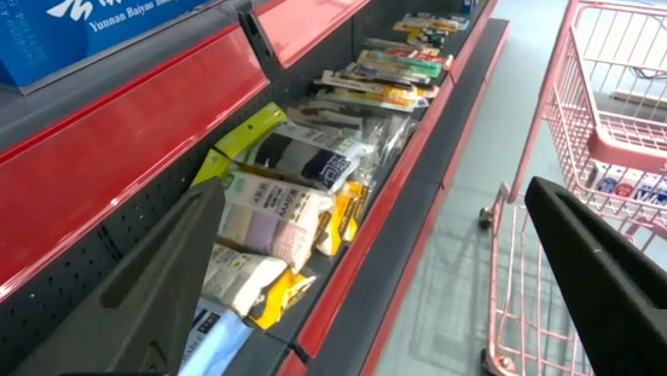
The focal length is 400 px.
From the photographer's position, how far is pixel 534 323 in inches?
41.97

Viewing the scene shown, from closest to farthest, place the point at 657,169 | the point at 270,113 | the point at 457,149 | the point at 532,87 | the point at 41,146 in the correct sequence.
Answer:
1. the point at 41,146
2. the point at 657,169
3. the point at 270,113
4. the point at 457,149
5. the point at 532,87

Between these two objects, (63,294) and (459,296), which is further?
(459,296)

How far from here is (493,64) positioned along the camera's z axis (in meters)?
1.848

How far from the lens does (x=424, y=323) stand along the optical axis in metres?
1.078

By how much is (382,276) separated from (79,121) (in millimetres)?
939

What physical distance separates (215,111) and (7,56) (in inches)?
3.49

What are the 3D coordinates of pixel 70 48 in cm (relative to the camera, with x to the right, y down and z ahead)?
(-11.8, -6.2, 18.6)

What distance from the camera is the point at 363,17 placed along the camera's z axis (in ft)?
3.836

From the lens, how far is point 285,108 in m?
0.882

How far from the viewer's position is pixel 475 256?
1241 mm

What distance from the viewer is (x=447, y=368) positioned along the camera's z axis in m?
0.988

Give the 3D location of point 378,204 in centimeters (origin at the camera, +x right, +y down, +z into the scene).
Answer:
(8.4, 3.2, 71.6)

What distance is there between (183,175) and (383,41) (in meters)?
0.805

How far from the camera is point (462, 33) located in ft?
4.146

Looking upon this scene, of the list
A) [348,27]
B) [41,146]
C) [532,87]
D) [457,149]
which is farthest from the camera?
[532,87]

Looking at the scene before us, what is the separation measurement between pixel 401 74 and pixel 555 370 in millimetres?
852

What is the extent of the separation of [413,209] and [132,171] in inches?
42.39

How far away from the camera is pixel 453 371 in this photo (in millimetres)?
983

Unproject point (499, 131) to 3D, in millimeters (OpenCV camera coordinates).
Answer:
(725, -245, 1714)

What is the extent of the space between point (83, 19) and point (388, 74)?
0.956 meters

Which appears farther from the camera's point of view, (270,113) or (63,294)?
(270,113)

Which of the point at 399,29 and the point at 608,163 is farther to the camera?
the point at 399,29
